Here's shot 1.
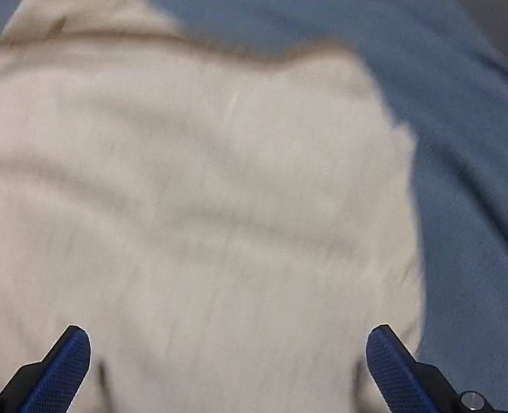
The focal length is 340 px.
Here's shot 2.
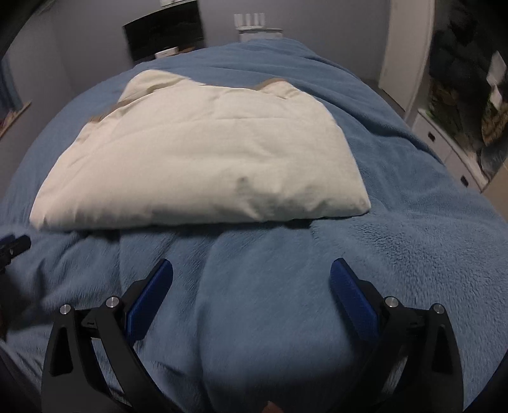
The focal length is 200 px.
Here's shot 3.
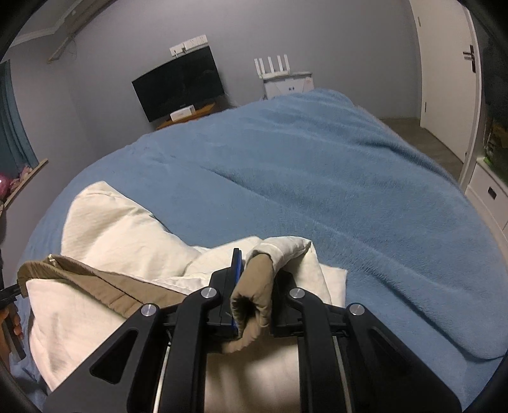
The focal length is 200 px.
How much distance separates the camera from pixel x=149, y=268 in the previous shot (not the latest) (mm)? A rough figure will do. ~171 mm.
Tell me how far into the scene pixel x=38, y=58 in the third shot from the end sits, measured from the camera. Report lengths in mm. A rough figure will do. ~237 mm.
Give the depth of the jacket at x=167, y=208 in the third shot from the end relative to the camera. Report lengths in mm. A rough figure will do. ~169 mm.
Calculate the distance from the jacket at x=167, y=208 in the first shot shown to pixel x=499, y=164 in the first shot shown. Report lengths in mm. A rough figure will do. ~241 mm.
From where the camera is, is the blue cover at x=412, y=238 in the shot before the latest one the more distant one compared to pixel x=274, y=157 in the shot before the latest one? No.
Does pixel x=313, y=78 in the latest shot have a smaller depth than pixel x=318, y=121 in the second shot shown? No.
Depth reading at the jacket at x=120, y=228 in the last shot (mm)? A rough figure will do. ~203 mm.
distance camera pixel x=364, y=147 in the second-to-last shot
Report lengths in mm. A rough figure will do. ~274 mm.
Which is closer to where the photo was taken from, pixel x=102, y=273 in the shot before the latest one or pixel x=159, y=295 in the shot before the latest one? Pixel x=159, y=295 in the shot before the latest one.
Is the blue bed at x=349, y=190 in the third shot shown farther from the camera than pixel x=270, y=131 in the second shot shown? Yes.
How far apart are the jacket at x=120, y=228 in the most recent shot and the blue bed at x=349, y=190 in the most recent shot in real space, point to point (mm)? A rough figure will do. ~303 mm.
